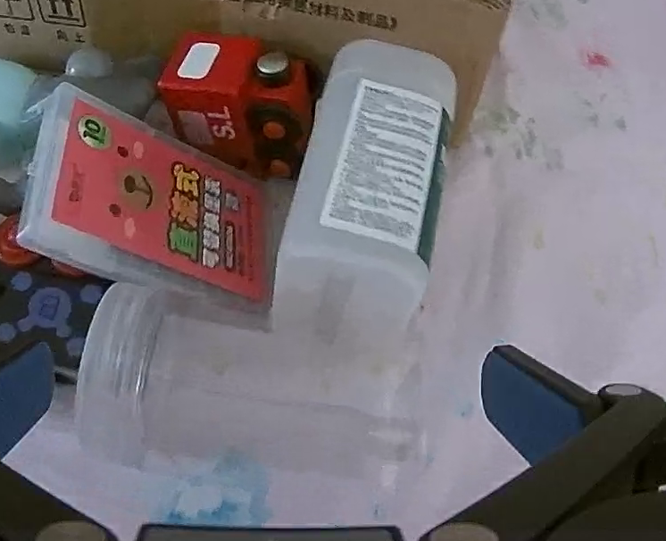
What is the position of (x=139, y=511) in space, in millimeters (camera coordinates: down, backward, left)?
(74, -186, 56)

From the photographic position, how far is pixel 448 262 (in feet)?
0.795

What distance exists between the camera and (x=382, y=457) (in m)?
0.204

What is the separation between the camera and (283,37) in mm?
223

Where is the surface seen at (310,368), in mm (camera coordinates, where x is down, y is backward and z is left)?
(32, -216, 7)

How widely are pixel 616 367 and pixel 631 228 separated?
6.6 centimetres

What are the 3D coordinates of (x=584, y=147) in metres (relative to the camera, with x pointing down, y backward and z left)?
(-0.052, -0.280, -0.114)

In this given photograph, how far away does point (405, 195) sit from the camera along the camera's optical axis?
0.587 feet

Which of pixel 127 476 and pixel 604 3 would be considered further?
pixel 604 3

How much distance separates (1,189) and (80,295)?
4.8cm

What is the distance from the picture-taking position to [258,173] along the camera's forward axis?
0.786 feet

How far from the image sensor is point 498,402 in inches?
4.98

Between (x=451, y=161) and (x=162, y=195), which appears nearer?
(x=162, y=195)

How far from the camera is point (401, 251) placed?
0.172m

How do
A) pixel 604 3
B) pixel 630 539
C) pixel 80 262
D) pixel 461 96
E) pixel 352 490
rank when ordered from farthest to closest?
pixel 604 3 → pixel 461 96 → pixel 352 490 → pixel 80 262 → pixel 630 539

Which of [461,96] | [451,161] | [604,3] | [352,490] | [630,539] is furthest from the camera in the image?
[604,3]

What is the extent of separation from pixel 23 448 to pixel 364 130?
5.64 inches

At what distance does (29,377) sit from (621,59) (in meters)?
0.320

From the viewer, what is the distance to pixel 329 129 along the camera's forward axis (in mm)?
189

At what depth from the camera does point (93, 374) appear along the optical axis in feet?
0.504

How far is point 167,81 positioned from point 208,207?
0.045m

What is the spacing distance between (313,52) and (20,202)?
11.4cm

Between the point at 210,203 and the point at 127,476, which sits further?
the point at 210,203
